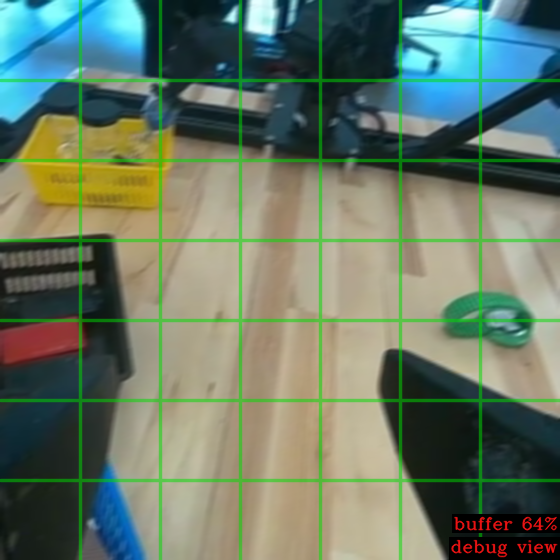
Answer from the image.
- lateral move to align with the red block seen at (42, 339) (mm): left: 138
